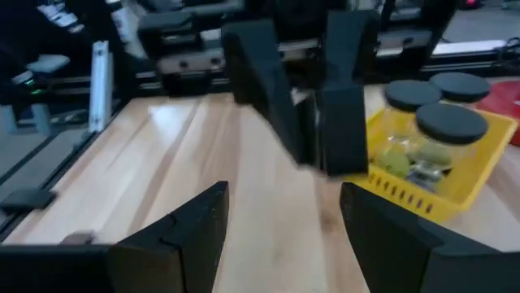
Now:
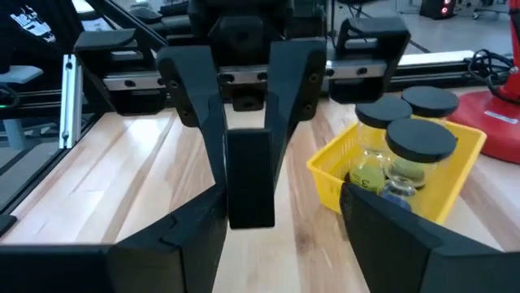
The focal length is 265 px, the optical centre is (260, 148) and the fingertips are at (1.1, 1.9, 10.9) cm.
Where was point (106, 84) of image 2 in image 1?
[161, 65]
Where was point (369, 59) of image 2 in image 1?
[413, 29]
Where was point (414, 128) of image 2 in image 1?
[444, 111]
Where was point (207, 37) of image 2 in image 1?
[261, 13]
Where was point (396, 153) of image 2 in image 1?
[424, 135]
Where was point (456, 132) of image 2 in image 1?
[487, 116]
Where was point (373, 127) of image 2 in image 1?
[401, 111]
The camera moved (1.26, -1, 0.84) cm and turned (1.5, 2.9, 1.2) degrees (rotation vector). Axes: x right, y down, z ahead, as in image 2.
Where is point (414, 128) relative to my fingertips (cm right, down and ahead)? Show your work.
Same point in image 1: (444, 111)
Lens distortion: small, but the shift is too small to rely on once the turn is undone
Estimated depth: about 19.9 cm
Right of the camera: about 11.7 cm
Down from the camera: about -1.6 cm
Offset = (right, down, depth) - fingertips = (11.7, -1.6, 19.9) - (1.1, 1.9, 10.9) = (10.6, -3.5, 9.0) cm
Between the fingers? no
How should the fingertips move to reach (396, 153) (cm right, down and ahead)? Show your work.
Same point in image 1: (424, 135)
Lens distortion: small
With the camera's turn undone = (424, 135) rotated by (-1.5, -2.9, -1.2) degrees = (406, 139)
Parallax in y = 139 - 153 = -14 px
Pixels from centre = 139 - 148 = -9 px
Depth = (focal length * move down - pixels from centre * move ahead) / parallax = (265 * (-1) - (-9) * 0.84) / (-14) = (-265 - (-7.56)) / (-14) = -257.44 / (-14) = 18.4 cm
Right of the camera = (x - centre x) * depth / focal length = (396 - 260) * 18.4 / 265 = 9.4 cm
Down from the camera = (y - centre y) * depth / focal length = (153 - 148) * 18.4 / 265 = 0.3 cm
Offset = (right, down, depth) - fingertips = (9.4, 0.3, 18.4) - (1.1, 1.9, 10.9) = (8.3, -1.6, 7.5) cm
Between the fingers? no
